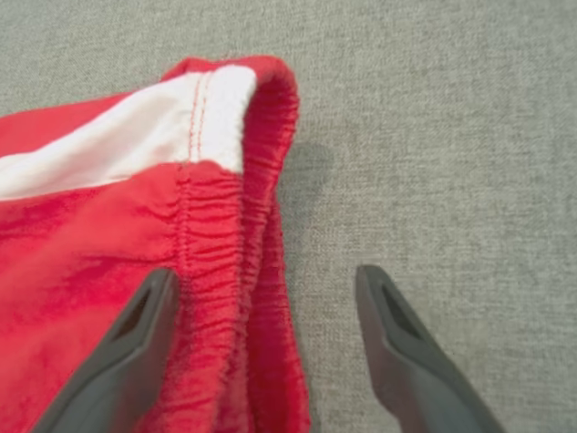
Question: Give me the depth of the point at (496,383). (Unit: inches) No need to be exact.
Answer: I'd say 4 in.

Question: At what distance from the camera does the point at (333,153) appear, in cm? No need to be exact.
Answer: I'd say 14 cm.

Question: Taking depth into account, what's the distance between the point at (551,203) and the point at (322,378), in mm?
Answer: Just about 72 mm.

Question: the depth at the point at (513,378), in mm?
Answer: That's 105 mm.

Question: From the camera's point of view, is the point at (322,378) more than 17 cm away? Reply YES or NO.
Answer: NO

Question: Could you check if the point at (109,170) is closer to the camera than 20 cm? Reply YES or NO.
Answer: YES

